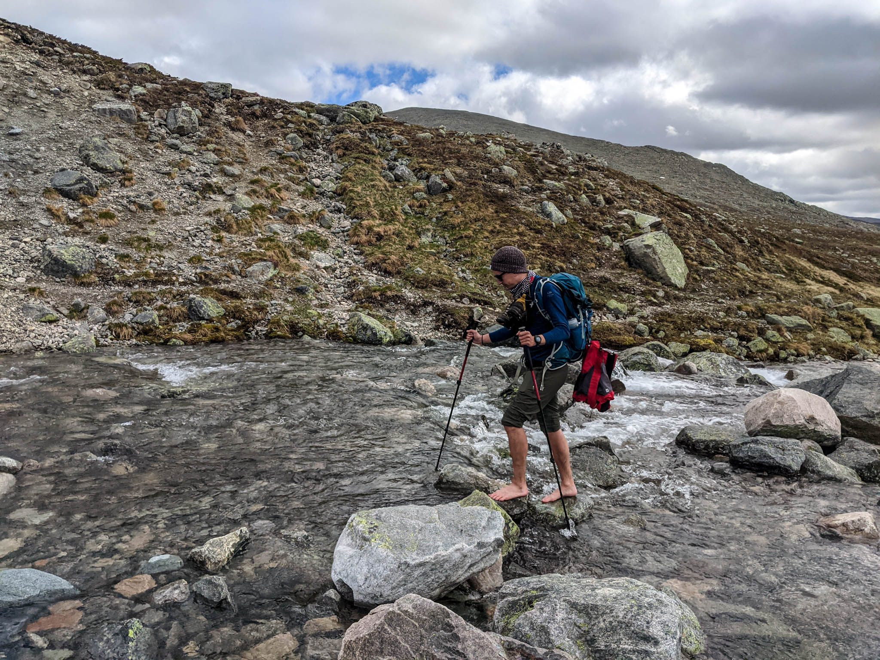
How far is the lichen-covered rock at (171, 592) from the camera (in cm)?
464.1
